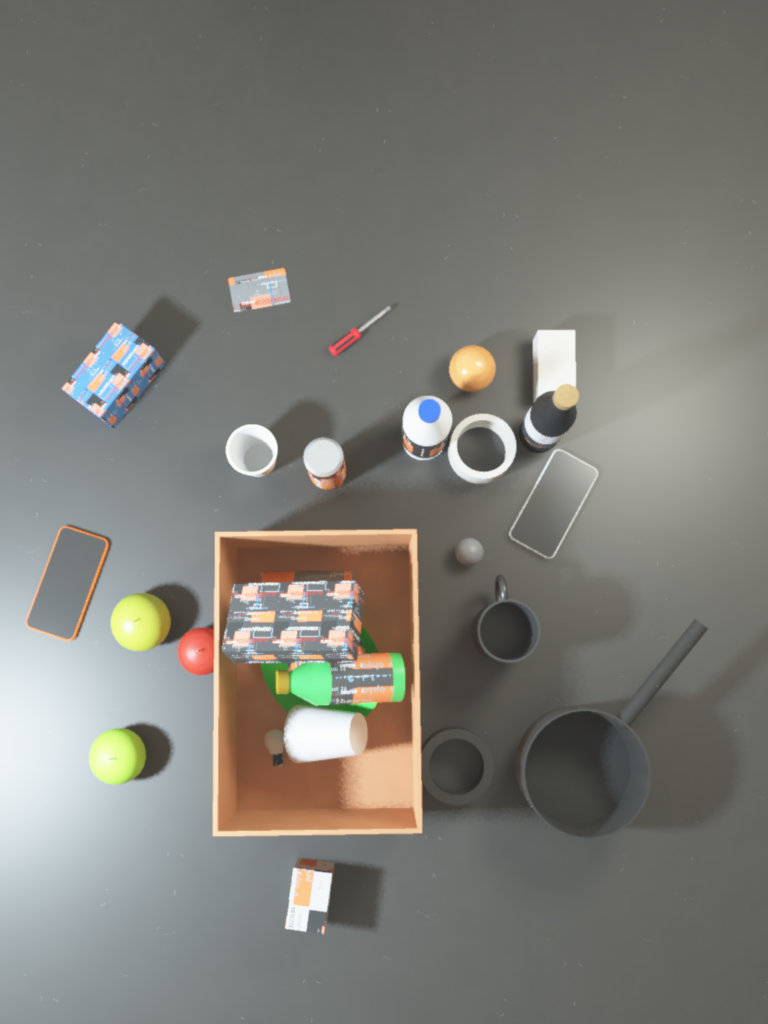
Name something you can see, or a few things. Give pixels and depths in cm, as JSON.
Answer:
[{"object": "cup", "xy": [323, 733], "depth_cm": 136.6}, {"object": "mug", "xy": [505, 628], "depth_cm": 148.1}]

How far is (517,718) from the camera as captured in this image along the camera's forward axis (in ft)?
4.82

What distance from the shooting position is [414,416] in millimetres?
1368

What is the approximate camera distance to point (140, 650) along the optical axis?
56.47 inches

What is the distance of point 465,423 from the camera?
1.48 metres

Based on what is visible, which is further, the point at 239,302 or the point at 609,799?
the point at 239,302

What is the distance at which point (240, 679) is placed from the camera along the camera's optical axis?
4.830 feet

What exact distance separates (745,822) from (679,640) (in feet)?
0.99

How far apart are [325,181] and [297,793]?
0.91 m

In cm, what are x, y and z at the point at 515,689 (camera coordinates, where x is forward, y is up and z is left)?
(147.4, -25.4, -18.8)

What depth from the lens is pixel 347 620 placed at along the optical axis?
1.27 meters

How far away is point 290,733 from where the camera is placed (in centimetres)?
138.1

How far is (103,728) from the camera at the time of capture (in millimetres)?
1466

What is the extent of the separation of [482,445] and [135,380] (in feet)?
1.67

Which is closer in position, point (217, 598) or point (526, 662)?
point (217, 598)

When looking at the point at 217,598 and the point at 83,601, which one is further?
the point at 83,601

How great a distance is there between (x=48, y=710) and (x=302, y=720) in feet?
1.24

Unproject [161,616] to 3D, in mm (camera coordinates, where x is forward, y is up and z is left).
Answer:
(1427, -145, 308)
